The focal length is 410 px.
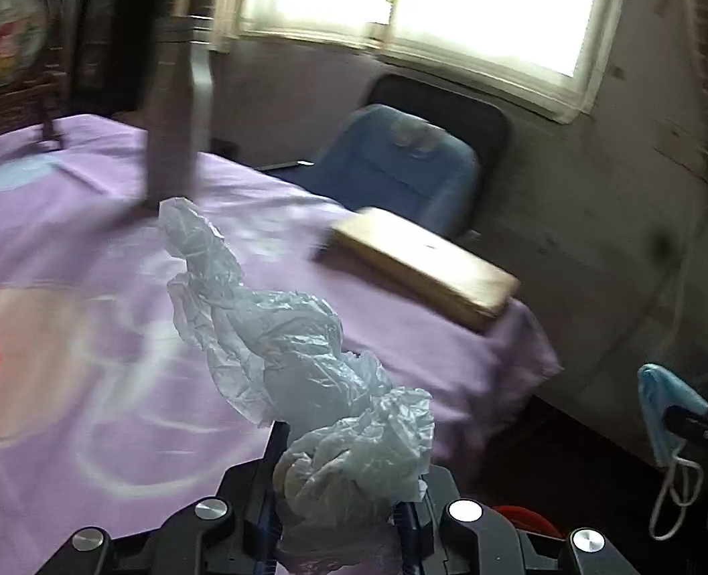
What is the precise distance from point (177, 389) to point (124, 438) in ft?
0.150

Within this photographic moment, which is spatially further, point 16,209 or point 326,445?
point 16,209

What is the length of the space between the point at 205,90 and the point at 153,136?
0.071 m

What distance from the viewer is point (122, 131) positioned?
2.020 ft

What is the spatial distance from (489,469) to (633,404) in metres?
0.500

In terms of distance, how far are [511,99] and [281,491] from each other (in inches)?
42.57

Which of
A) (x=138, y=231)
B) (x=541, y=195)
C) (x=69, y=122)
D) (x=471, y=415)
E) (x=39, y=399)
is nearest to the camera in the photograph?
(x=39, y=399)

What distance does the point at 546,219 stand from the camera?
101.0 centimetres

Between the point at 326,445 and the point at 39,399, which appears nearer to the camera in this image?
the point at 326,445

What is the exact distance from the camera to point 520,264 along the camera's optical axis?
3.595 ft

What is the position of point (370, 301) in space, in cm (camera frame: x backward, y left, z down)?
(-32.8, -1.3, 1.1)

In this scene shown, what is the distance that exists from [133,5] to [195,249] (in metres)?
1.849

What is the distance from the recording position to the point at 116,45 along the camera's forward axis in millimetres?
1340

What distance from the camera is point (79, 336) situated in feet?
0.782

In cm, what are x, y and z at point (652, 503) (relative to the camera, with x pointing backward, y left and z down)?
(-99.6, -104.3, 70.5)

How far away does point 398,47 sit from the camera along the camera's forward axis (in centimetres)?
103.1

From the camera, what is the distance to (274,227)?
40.4cm

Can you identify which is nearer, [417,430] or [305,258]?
[417,430]

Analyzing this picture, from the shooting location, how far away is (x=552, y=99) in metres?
0.862

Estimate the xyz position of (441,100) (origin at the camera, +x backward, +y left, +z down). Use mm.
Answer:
(-886, -206, -442)

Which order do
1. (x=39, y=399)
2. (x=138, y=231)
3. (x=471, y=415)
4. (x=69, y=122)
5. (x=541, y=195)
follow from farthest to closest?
1. (x=541, y=195)
2. (x=69, y=122)
3. (x=138, y=231)
4. (x=471, y=415)
5. (x=39, y=399)

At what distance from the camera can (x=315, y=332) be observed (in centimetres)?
10.5

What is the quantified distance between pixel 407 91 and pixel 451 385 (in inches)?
34.91
